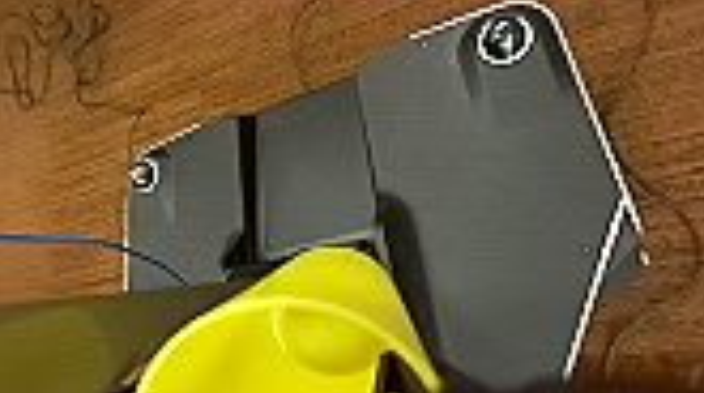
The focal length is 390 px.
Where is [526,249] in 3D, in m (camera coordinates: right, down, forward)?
(0.168, 0.051, 0.371)

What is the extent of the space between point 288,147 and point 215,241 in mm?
170

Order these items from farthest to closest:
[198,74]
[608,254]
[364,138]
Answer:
[198,74]
[364,138]
[608,254]

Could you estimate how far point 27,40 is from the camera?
1.08 m

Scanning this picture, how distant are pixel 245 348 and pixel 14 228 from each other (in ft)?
4.18

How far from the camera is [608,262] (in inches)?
13.64

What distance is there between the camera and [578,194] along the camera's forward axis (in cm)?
36.5

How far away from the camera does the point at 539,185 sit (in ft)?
1.25

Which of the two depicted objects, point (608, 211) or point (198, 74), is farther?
point (198, 74)

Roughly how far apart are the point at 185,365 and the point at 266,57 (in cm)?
78.1

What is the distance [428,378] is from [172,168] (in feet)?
1.96

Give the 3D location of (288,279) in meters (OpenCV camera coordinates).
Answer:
(-0.021, 0.027, 0.127)

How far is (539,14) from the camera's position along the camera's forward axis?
1.381ft

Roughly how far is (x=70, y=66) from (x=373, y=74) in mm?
922

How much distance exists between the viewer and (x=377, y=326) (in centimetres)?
10.3

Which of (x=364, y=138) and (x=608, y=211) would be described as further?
(x=364, y=138)

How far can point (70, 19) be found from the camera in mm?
1007

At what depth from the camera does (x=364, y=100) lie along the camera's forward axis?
0.48 metres

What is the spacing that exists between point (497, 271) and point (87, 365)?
33.1 cm

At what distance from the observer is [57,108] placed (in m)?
1.00

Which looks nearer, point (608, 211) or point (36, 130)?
point (608, 211)

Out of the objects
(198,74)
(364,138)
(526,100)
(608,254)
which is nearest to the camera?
(608,254)

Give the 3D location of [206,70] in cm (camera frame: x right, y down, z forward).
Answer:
(-32.7, -28.4, 86.5)
